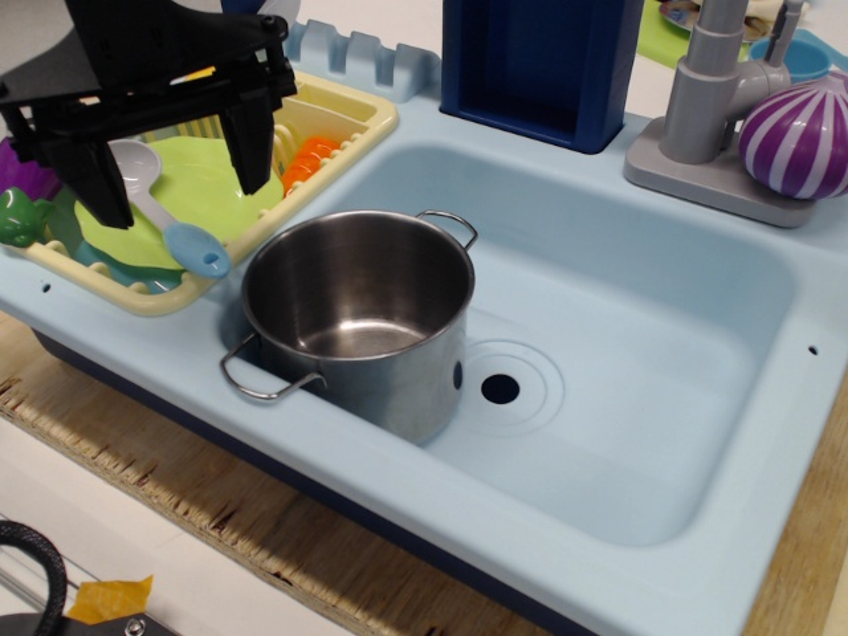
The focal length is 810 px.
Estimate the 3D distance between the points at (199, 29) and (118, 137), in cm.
4.8
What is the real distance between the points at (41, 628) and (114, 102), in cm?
18.0
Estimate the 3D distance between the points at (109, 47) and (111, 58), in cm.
0.4
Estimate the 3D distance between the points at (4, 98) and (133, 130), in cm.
4.3
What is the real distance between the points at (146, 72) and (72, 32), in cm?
3.7
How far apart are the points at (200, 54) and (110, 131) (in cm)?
4.4
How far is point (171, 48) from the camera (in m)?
0.261
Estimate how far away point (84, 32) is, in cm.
24.6
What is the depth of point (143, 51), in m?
0.258
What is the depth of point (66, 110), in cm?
28.2
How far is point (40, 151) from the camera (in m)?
0.280
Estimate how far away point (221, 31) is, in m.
0.280
